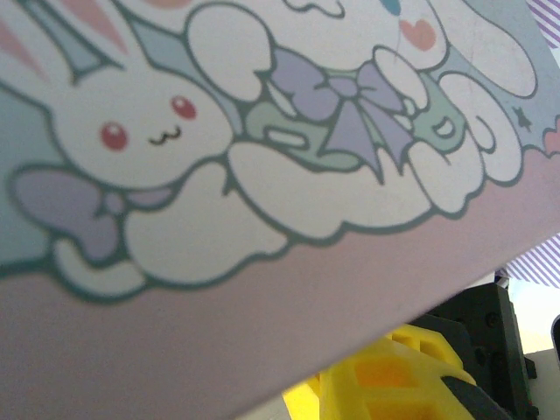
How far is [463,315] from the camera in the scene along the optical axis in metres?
0.158

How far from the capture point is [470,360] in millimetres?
137

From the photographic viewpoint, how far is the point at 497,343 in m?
0.138

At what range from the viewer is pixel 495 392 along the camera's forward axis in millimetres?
134

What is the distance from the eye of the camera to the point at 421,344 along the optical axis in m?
0.128

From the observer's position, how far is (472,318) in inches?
6.11
